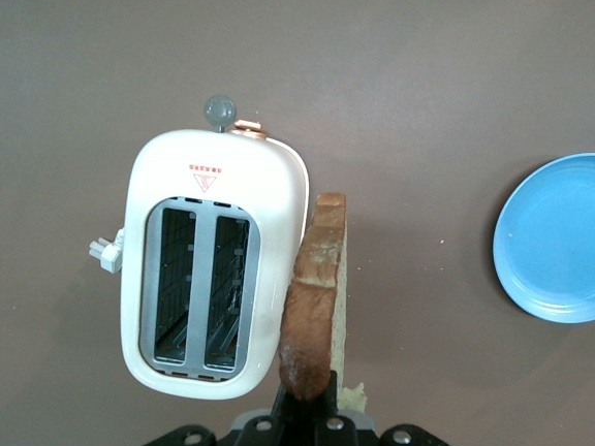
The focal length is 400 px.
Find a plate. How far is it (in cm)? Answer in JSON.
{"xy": [576, 236], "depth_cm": 47.3}
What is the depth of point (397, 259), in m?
0.481
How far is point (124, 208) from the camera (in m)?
0.463
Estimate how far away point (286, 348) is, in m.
0.131
